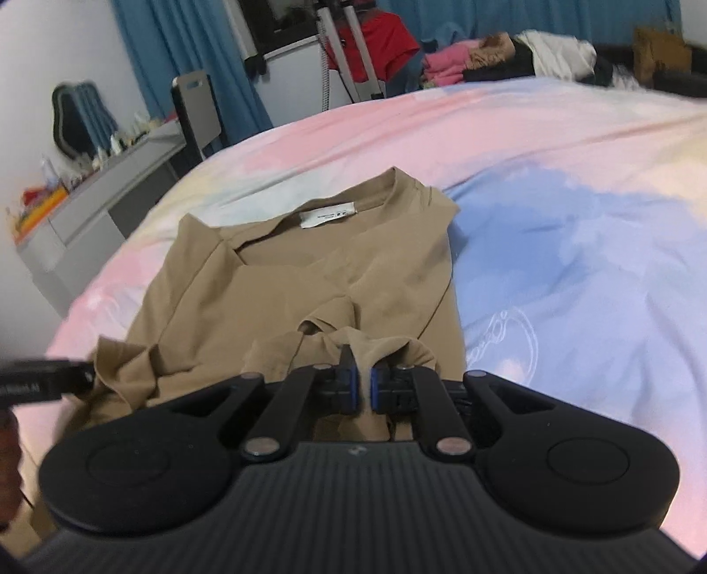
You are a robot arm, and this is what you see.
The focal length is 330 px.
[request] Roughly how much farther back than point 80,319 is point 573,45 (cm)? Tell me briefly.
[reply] Approximately 36.5cm.
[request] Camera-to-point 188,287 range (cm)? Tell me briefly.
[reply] The camera is 24.9cm from point 188,287.
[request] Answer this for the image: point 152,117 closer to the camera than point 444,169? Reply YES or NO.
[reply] NO
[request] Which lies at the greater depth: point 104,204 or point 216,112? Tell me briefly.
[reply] Looks like point 216,112.
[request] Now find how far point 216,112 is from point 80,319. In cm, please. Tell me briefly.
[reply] Straight line: 138.0cm.
